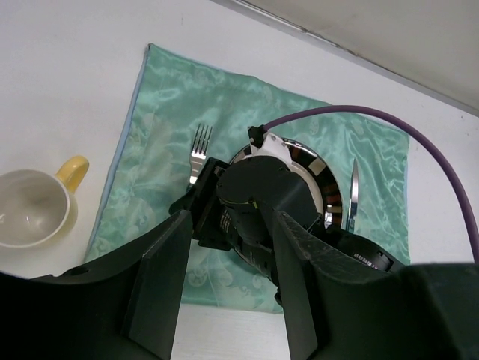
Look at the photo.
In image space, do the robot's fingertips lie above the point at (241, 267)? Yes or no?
Yes.
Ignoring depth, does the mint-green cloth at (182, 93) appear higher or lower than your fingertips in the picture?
The mint-green cloth at (182, 93) is higher in the picture.
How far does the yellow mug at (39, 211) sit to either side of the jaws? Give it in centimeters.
25.4 cm to the left, more or less.
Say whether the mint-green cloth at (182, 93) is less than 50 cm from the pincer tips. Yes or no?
Yes.
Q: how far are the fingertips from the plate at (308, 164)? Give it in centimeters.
The plate at (308, 164) is 38.7 cm away.
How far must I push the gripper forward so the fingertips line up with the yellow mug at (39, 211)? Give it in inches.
I'd say 5.0 in.
